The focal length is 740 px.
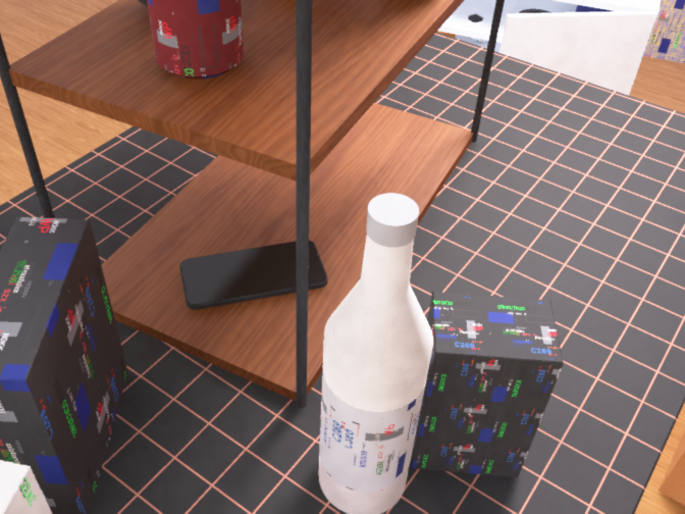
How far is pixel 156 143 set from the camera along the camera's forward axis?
0.991m

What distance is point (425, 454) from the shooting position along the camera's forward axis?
0.633m

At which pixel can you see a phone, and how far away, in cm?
[247, 274], 78.4 cm

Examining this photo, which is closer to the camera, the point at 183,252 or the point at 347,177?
the point at 183,252

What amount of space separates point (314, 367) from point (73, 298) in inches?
9.84

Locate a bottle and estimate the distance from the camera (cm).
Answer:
(374, 369), 48.6 cm

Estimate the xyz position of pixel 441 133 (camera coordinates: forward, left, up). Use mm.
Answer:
(1010, -135, 169)

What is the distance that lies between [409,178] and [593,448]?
40.0 centimetres

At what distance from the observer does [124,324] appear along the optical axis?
755mm

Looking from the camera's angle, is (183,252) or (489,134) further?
(489,134)

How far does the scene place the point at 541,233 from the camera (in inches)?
34.98

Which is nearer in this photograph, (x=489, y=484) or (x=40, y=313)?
(x=40, y=313)

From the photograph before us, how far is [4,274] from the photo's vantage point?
52.8 cm

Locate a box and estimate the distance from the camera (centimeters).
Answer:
(41, 361), 48.7 centimeters

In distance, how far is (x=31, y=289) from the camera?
519 mm

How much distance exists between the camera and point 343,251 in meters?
0.829

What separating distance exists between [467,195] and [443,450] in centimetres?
39.8

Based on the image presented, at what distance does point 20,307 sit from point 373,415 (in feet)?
0.846

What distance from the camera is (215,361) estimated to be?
71.8cm

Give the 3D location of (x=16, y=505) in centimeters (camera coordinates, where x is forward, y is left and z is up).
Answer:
(40.2, 18.1, -13.8)
